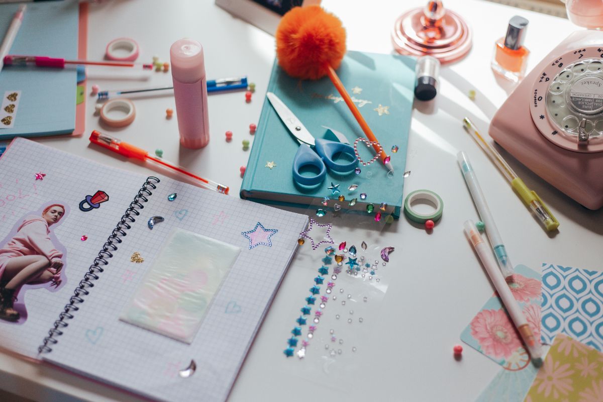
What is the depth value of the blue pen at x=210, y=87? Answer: 888 mm
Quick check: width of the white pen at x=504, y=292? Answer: 10 mm
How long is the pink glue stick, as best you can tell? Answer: 96 mm
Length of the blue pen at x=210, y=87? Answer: 144 mm
